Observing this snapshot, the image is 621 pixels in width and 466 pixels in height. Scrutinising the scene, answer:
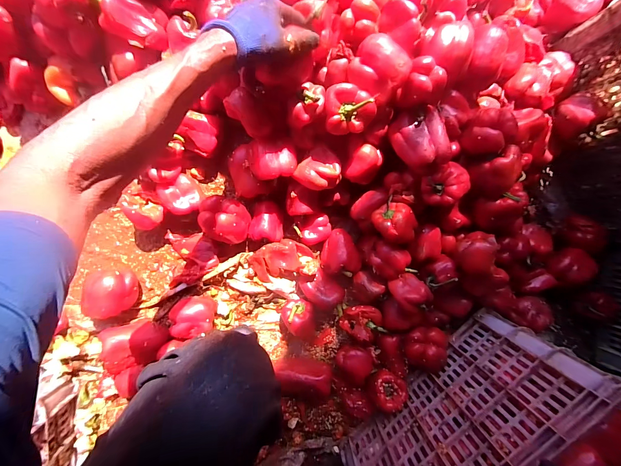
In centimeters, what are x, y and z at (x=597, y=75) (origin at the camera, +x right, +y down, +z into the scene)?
(61.9, -34.0, 61.3)

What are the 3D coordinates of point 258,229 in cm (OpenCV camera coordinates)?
(-10.8, -0.6, 59.3)

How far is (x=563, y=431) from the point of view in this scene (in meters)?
0.403

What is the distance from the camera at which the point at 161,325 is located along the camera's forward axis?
2.033ft

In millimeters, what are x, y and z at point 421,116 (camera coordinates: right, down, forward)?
(192, -201, 490)

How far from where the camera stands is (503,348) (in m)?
0.569

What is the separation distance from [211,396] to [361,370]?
479mm

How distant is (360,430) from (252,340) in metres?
0.562

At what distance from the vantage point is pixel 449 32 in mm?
454

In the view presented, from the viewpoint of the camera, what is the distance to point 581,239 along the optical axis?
0.698m

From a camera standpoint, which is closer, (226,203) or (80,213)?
(80,213)

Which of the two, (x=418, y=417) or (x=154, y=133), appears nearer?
(x=154, y=133)

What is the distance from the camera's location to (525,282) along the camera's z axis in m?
0.679

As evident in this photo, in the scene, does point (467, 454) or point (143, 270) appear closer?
point (467, 454)

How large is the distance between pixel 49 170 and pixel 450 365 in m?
0.737

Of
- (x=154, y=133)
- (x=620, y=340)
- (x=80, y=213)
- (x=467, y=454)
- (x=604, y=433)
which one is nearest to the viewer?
(x=80, y=213)

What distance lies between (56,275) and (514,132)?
0.616 metres

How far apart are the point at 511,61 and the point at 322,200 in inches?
18.19

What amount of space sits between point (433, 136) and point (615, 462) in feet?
1.701

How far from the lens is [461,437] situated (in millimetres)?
496

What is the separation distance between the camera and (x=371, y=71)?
0.454 meters

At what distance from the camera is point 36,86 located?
1.852 feet

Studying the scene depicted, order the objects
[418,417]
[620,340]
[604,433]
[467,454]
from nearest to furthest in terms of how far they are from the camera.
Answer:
[604,433], [467,454], [418,417], [620,340]
